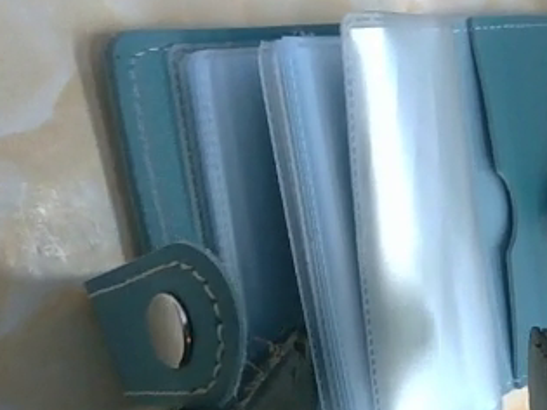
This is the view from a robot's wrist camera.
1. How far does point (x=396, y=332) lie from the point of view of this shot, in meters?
0.15 meters.
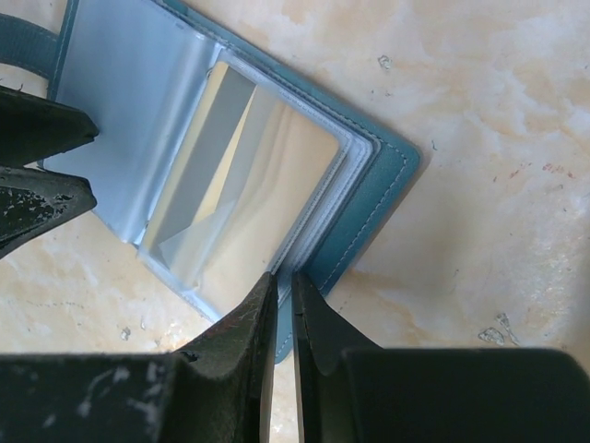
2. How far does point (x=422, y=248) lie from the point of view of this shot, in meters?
0.14 meters.
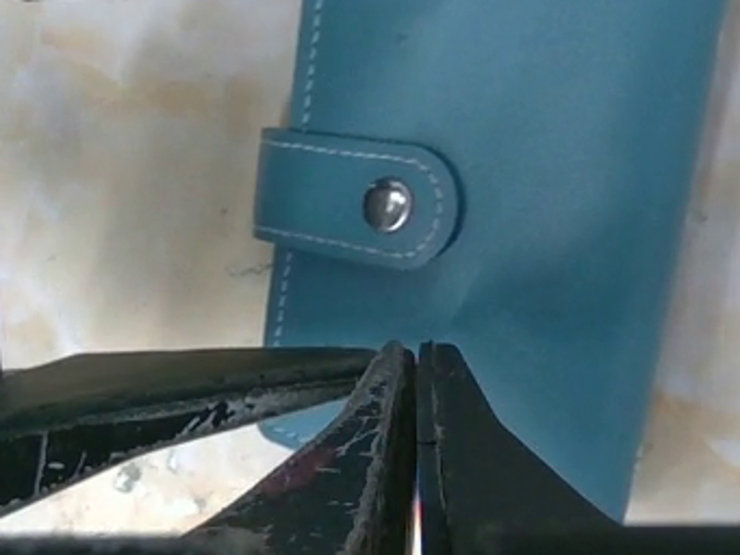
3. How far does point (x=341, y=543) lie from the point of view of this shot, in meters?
0.07 meters.
